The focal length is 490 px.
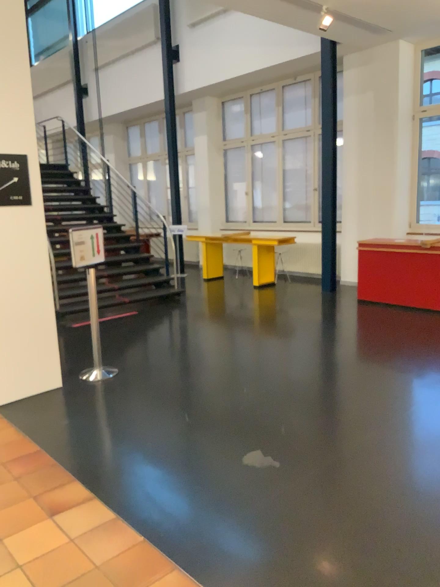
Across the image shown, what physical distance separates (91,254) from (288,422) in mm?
2289

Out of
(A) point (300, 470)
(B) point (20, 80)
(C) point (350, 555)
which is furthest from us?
(B) point (20, 80)

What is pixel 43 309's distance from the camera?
162 inches

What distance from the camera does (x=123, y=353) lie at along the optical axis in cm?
497

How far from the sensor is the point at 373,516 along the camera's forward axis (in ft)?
7.86

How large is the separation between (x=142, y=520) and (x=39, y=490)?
0.68 meters

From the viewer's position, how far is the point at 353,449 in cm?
302

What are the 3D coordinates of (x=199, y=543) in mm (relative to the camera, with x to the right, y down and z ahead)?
(-90, 1171, 2246)

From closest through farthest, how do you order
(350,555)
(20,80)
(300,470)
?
(350,555), (300,470), (20,80)

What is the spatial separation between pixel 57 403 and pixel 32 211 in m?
1.55

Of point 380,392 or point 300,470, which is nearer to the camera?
point 300,470

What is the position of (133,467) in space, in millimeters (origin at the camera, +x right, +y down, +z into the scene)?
(-510, 1070, 2912)

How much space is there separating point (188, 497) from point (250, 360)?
2168 mm

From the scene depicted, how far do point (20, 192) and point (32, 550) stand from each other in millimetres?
2662

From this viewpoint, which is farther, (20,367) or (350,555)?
(20,367)

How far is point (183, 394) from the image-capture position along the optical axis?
13.1ft

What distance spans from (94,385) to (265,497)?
2108 mm

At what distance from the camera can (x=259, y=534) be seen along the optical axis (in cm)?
229

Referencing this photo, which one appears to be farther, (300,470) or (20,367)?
(20,367)

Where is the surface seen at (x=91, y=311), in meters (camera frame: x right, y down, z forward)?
(-1.11, 0.22, 4.29)

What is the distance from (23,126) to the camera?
3.85 metres

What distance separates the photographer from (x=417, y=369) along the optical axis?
432 centimetres

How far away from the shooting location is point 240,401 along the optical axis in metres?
3.81
